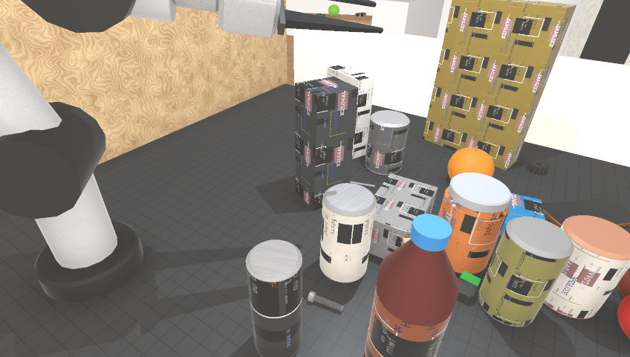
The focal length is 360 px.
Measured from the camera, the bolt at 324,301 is 0.44 m away.
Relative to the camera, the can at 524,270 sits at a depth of 0.38 m.
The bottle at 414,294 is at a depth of 0.29 m.
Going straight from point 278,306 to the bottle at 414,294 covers 0.13 m.
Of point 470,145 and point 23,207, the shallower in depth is point 23,207.
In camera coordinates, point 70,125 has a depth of 0.39 m.
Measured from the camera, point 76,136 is 0.38 m away.
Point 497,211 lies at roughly 0.43 m from the camera.
